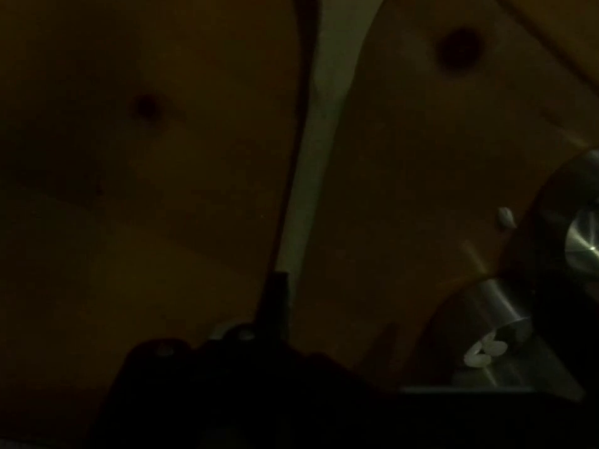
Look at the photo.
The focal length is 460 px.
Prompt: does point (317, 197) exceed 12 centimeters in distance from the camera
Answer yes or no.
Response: Yes.

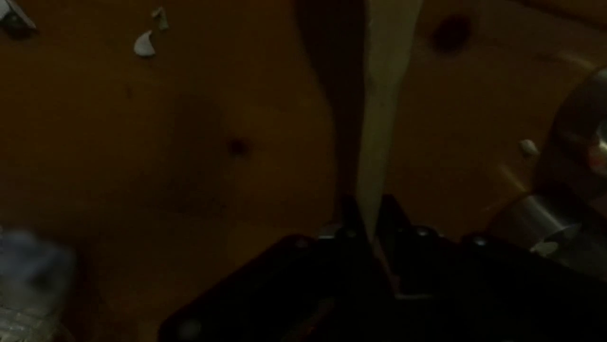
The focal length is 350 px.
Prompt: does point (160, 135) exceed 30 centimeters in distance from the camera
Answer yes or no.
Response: No.

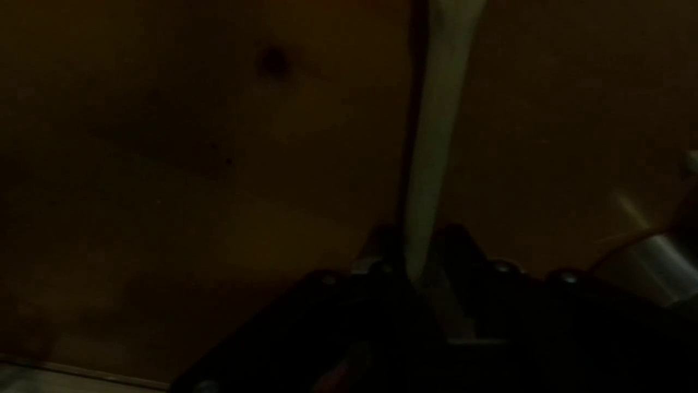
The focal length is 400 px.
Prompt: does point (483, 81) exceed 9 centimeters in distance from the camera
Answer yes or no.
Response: Yes.

